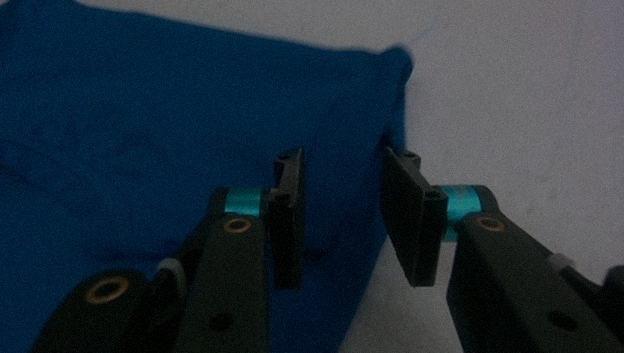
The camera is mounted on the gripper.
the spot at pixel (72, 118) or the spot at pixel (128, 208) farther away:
The spot at pixel (72, 118).
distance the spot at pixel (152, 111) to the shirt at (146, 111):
0.3 cm.
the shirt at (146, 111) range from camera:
17.5 cm.
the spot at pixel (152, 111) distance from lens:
17.4 cm.
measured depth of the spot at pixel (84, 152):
16.8 cm.
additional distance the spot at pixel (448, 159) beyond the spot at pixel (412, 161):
4.3 cm.
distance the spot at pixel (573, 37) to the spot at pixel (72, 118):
27.3 cm.
